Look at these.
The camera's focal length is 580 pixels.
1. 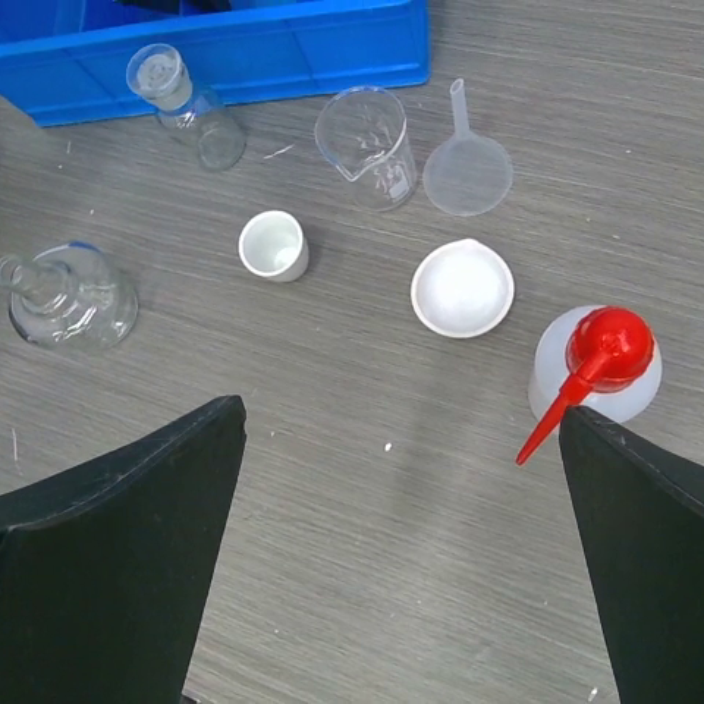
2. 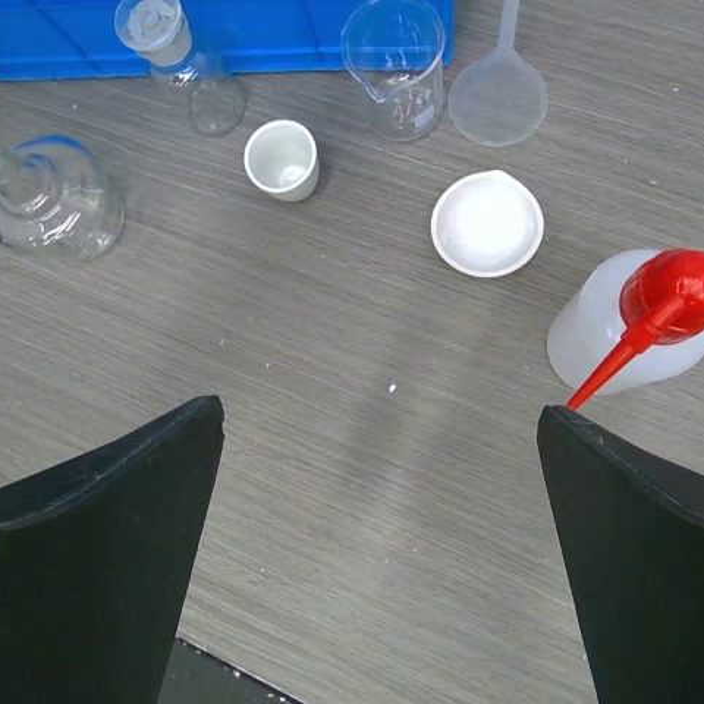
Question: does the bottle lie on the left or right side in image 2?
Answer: Right

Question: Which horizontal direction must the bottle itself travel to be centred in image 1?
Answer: Right

